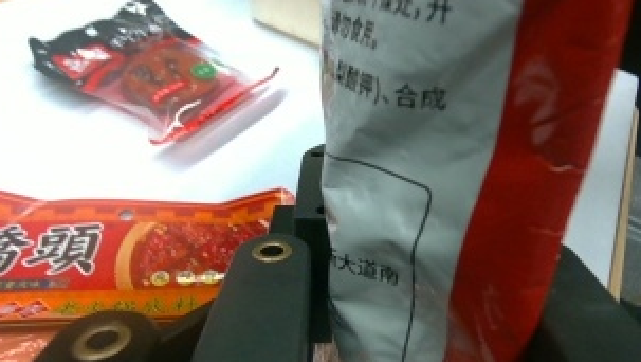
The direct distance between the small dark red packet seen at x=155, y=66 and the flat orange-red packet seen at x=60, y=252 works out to 14.9 centimetres.
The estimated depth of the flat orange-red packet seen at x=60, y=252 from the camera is 23.0 centimetres.
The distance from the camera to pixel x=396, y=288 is 7.0 centimetres.
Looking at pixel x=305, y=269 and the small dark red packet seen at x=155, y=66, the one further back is the small dark red packet seen at x=155, y=66.
